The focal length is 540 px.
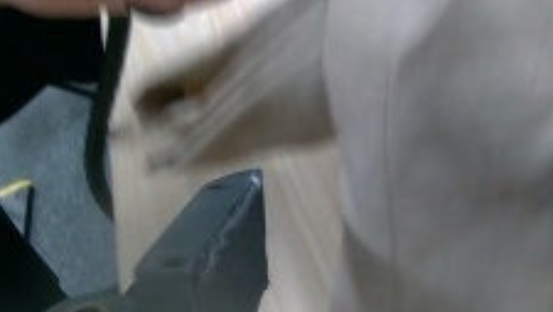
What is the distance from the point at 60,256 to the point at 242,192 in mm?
1390

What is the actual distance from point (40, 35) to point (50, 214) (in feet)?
1.48

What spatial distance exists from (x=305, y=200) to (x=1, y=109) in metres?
1.48

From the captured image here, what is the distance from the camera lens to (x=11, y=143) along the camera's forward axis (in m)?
1.81

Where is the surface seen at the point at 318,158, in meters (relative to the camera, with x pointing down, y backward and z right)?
(0.001, -0.252, 0.020)

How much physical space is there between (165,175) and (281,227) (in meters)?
0.08

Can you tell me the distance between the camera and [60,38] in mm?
1438

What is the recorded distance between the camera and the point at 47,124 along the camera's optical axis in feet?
5.91

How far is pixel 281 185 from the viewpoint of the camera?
249mm

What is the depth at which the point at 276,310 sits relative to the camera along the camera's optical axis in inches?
8.10

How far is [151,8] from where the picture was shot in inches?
8.54

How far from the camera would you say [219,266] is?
3.13 inches

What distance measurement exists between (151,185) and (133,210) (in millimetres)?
15

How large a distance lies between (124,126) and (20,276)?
0.647 ft

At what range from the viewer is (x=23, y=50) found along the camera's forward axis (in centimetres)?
146.0

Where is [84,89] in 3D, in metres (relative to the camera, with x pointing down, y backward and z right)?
(-0.188, -1.644, -0.535)

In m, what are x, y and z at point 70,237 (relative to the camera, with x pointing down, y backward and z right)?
(0.202, -1.409, -0.498)

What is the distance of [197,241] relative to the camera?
0.262 feet
